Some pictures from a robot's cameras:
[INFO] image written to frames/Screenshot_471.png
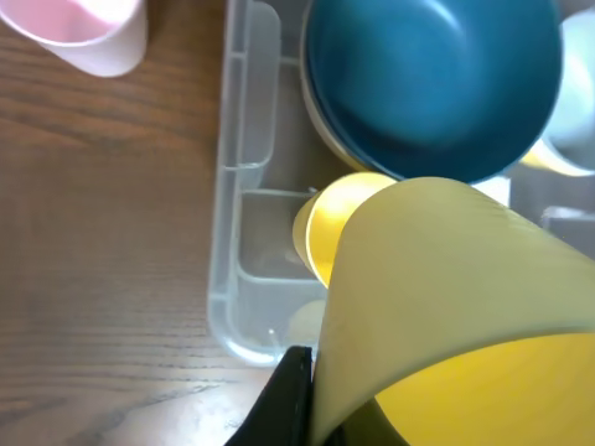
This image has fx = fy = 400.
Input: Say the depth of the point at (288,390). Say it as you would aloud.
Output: Seven centimetres
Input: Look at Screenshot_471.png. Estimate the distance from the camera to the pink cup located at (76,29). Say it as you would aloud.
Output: Twenty-seven centimetres
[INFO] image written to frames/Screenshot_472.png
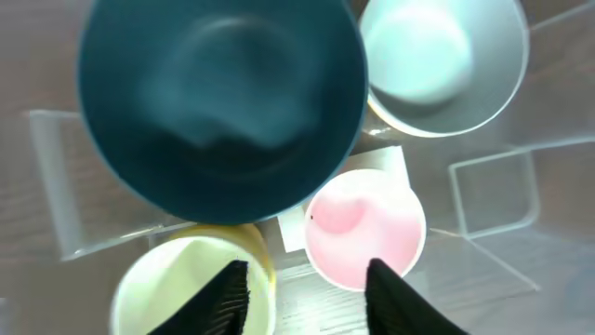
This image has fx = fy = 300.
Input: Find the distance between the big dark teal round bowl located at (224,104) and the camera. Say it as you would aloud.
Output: Twenty-three centimetres
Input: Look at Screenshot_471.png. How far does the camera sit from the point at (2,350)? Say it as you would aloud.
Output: Twenty-eight centimetres
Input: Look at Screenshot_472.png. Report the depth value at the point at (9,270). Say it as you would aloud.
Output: Twenty-seven centimetres
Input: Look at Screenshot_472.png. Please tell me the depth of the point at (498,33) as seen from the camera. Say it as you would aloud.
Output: Twenty-two centimetres
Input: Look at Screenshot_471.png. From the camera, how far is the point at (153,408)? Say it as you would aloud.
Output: Thirty centimetres
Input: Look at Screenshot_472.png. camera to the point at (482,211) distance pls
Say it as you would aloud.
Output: Twenty-eight centimetres
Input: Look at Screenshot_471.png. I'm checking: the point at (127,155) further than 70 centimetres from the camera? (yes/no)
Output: No
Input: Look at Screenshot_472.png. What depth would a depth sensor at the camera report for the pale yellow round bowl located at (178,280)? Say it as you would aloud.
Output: Twenty centimetres
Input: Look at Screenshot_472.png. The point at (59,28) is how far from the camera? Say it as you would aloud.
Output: Twenty-seven centimetres
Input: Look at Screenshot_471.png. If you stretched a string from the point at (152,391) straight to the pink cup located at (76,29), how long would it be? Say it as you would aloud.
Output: Twenty-six centimetres
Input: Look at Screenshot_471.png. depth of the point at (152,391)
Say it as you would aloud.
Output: Thirty centimetres
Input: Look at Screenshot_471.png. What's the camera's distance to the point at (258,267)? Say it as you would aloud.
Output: Thirty-two centimetres
